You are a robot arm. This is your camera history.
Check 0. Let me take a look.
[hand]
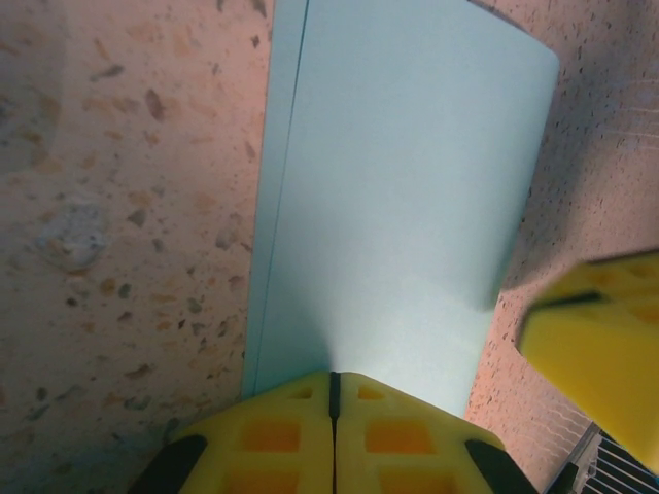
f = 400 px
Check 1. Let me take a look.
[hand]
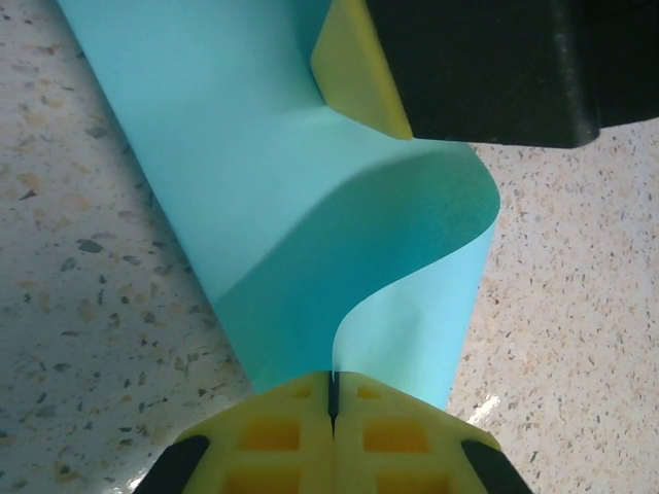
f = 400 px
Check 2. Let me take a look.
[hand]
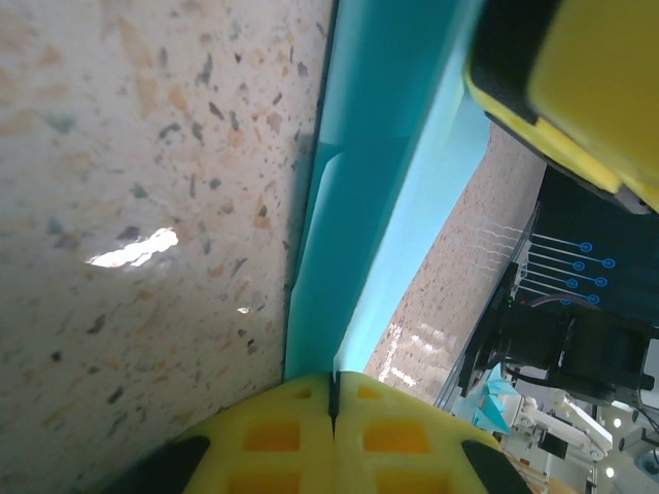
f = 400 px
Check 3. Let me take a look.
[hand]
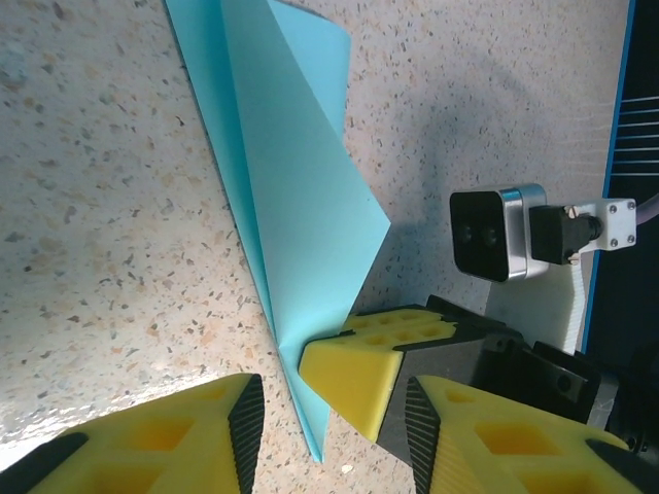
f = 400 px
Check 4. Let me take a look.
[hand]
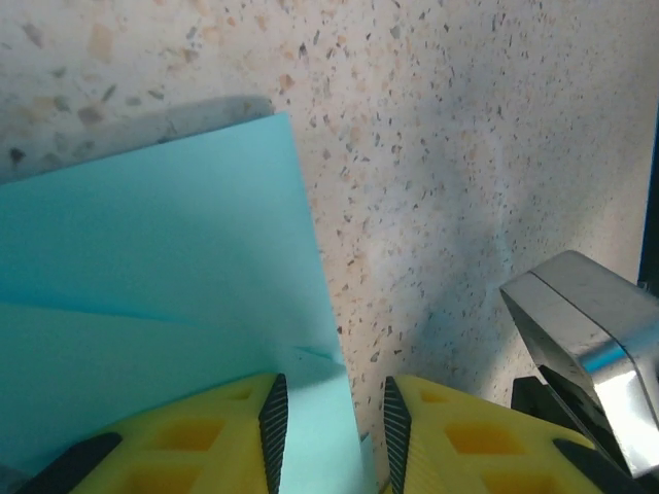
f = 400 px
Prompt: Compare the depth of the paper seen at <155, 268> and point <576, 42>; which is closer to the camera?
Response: I'd say the paper seen at <155, 268>.

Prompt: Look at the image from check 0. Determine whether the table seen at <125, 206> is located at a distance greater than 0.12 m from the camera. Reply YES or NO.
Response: NO

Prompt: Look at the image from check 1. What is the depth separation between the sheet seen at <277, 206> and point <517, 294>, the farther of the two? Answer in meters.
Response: Something like 0.051 m.

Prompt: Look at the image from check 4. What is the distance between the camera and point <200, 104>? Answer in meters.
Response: Roughly 0.075 m from the viewpoint.

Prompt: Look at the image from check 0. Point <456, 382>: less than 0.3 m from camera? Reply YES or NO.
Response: YES

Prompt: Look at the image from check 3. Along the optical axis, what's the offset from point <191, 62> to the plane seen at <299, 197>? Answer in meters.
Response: It's 0.020 m farther away.

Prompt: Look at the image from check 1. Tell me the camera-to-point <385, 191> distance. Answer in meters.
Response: Close to 0.125 m.

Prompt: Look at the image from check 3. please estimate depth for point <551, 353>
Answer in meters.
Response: Depth: 0.163 m.

